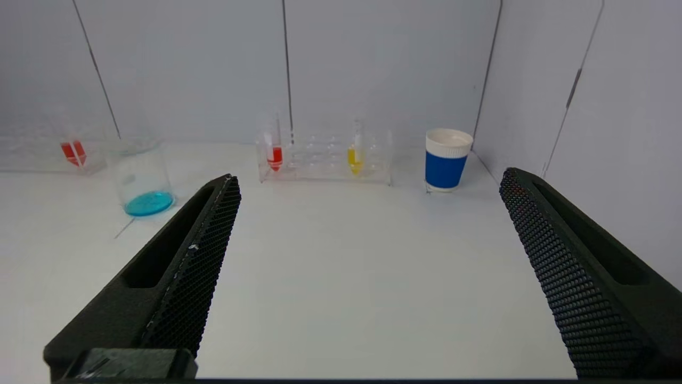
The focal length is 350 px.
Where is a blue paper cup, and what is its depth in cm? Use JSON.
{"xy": [448, 142], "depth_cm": 59.6}
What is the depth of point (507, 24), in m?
0.604
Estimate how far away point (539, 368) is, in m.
0.320
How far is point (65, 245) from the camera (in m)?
0.465
